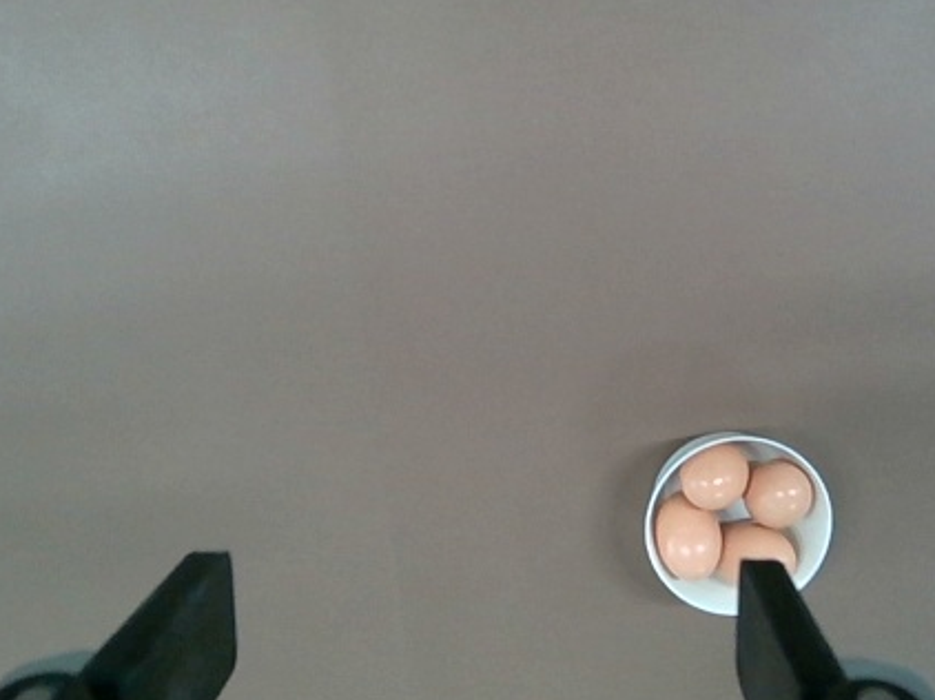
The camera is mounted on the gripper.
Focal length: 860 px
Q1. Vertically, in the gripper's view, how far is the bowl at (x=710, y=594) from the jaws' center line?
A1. Down: 194 millimetres.

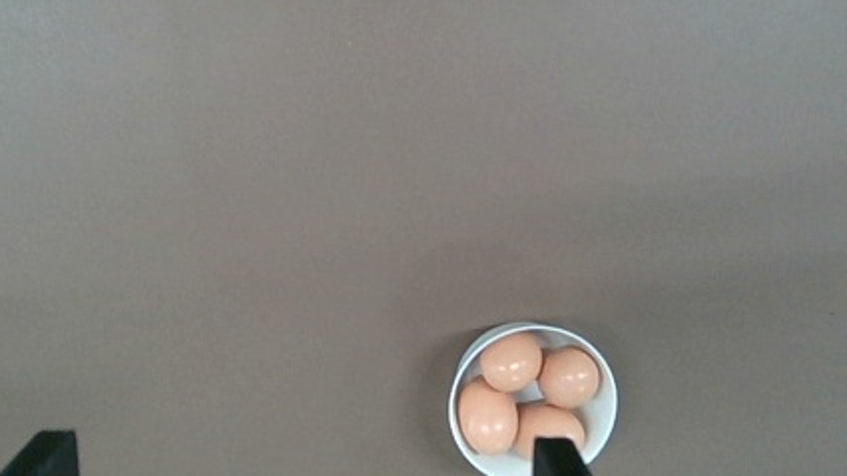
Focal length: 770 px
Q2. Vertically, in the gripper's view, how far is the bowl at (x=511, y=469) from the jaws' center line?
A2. Down: 194 millimetres.

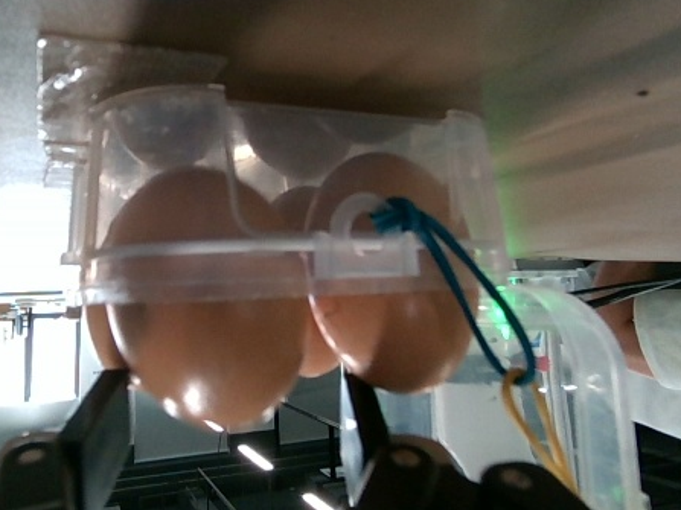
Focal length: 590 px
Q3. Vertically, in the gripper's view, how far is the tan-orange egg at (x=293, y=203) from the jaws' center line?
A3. Up: 62 millimetres.

